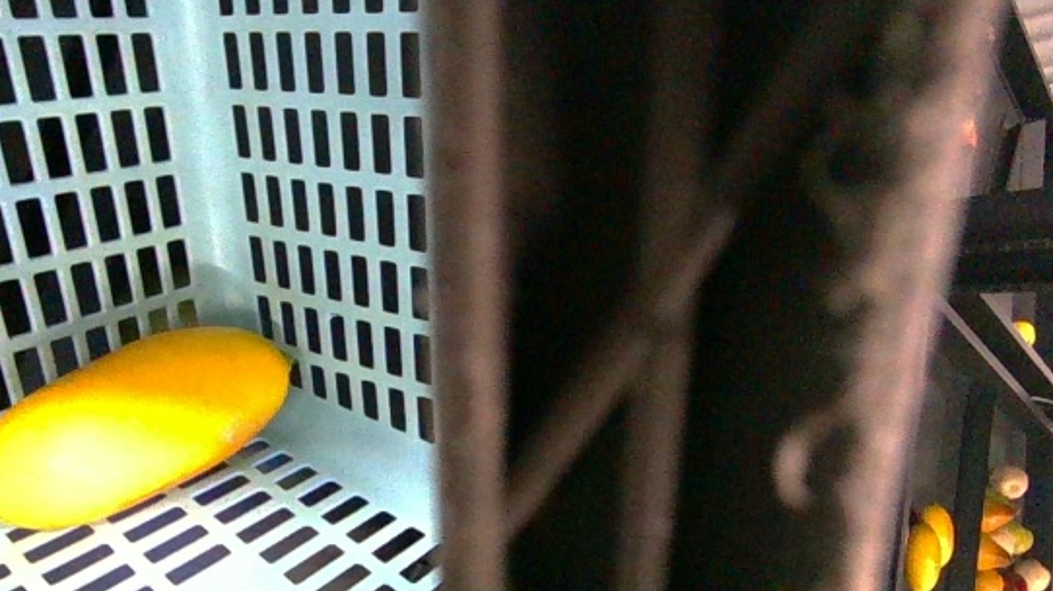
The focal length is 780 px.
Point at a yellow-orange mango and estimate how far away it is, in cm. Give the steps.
Position in the image: (125, 424)
Endpoints: (94, 360), (160, 492)
Size in pixels = sqrt((160 - 94)^2 + (492 - 360)^2) = 148 px
Real size ≈ 5.3 cm
Distance = focal length * real size / size in pixels = 780 * 5.3 / 148 = 27.9 cm
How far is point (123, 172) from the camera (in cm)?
29.5
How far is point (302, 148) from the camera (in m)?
0.28
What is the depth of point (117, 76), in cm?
28.6
